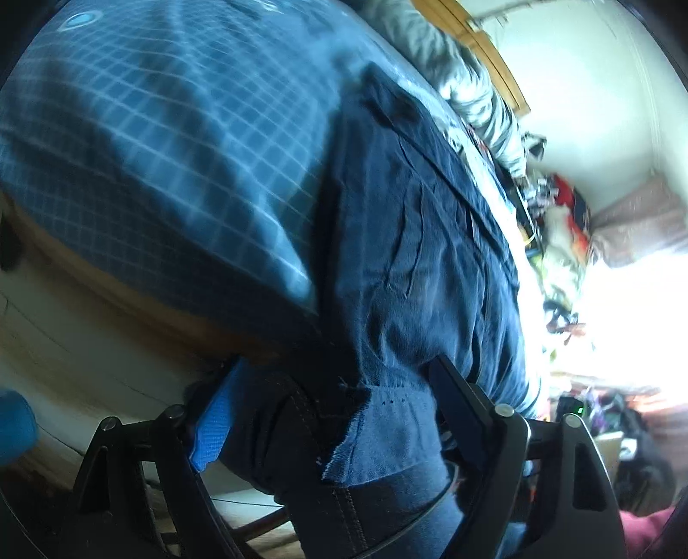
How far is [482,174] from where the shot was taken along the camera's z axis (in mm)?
849

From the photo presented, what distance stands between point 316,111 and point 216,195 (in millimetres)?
129

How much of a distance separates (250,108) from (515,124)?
183.1 cm

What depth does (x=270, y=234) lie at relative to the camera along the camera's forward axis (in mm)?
112

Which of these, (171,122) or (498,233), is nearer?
(171,122)

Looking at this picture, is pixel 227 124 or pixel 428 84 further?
pixel 428 84

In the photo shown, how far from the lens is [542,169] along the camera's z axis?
1706mm

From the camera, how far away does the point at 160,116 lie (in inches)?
3.13

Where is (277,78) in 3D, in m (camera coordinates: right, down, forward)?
(-0.047, -0.161, 0.153)

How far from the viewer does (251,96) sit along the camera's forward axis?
0.129 meters

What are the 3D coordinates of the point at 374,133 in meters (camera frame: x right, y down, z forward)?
(0.036, -0.154, 0.231)

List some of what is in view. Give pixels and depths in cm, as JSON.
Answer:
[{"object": "blue checked blanket", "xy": [164, 142], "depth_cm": 8.4}, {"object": "dark navy garment", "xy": [430, 241], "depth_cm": 23.0}]

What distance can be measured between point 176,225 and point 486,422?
0.467ft

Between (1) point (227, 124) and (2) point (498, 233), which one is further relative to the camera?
(2) point (498, 233)

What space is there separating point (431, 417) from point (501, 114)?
174.8 cm

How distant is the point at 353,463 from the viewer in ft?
0.334

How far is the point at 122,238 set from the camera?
0.122 metres

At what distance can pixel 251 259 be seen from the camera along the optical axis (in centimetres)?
11.3
